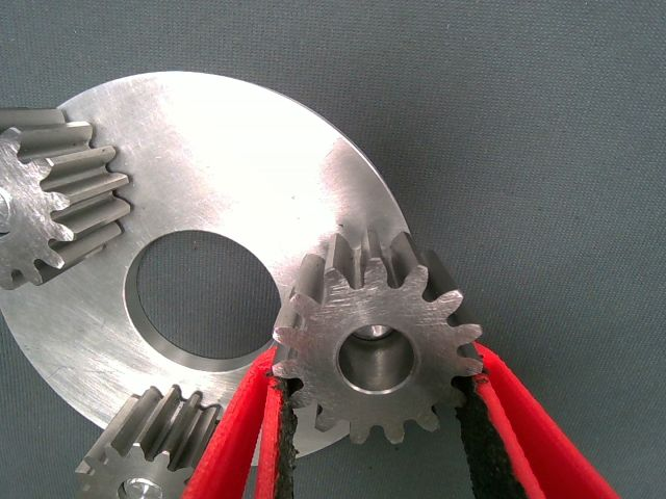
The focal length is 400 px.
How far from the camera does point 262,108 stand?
104 mm

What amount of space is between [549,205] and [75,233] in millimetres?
130

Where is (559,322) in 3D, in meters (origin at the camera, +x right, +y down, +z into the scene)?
(0.075, 0.022, 0.133)

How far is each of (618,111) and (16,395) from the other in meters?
0.226

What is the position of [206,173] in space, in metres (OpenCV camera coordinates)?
(-0.036, -0.023, 0.111)

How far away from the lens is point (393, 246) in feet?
0.298

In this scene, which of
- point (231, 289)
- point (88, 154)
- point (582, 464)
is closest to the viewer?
point (582, 464)

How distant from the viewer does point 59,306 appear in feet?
0.417

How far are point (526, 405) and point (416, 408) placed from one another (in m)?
0.020

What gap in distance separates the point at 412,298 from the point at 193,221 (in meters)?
0.073

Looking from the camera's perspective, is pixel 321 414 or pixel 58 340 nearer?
pixel 321 414

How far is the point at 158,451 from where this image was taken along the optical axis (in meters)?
0.118

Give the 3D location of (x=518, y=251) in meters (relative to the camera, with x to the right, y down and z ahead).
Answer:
(0.057, -0.002, 0.125)

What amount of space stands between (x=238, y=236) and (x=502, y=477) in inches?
3.43

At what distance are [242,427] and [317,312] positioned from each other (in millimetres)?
24

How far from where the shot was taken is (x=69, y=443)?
160 millimetres

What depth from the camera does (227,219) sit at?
0.116 m

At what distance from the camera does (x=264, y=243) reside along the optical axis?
11.8cm

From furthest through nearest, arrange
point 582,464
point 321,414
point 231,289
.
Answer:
point 231,289, point 321,414, point 582,464

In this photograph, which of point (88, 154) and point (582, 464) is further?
point (88, 154)

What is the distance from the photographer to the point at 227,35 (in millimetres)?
109

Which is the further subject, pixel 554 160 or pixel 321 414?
pixel 554 160

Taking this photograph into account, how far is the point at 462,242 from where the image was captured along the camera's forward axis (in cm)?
12.5
